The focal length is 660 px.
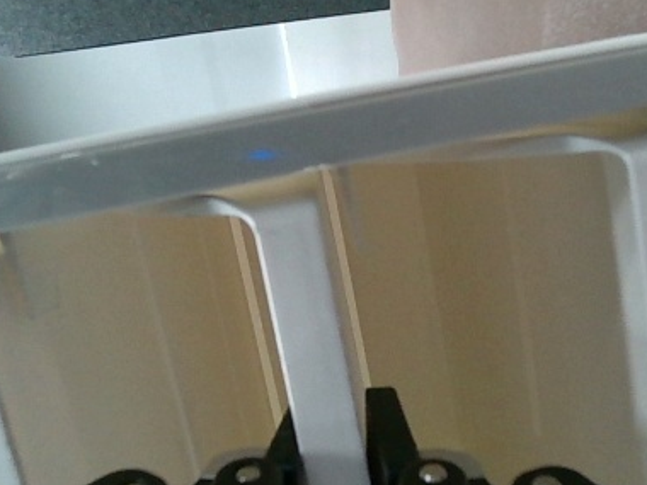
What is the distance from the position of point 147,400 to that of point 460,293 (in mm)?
103

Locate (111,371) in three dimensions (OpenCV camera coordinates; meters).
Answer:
(-0.047, 0.029, 0.156)

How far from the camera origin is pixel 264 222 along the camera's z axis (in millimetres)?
115

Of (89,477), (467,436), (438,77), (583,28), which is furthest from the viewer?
(467,436)

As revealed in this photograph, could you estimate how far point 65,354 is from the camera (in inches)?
5.67

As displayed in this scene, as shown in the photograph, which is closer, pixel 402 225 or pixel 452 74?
pixel 452 74

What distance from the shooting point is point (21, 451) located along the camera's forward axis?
0.423 feet

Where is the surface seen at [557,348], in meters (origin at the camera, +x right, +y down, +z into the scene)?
(0.075, 0.034, 0.206)

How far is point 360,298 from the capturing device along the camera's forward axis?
21.0 cm

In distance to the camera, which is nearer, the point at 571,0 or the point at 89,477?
the point at 89,477

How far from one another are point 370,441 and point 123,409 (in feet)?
0.193

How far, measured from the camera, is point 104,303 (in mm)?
154

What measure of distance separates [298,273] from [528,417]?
140 mm

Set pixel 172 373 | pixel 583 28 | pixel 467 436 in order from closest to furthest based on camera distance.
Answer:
pixel 172 373, pixel 583 28, pixel 467 436

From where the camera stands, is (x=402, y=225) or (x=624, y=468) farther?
(x=402, y=225)

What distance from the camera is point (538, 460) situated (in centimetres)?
22.9

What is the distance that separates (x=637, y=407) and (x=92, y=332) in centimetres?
12.1

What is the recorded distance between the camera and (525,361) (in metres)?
0.217

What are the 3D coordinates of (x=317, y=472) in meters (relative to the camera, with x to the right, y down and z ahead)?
(-0.001, 0.044, 0.131)

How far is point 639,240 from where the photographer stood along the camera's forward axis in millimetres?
123

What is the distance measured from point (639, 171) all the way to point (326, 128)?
0.061 m

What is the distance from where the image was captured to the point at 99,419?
0.152 m

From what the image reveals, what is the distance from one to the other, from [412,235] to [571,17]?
0.090m
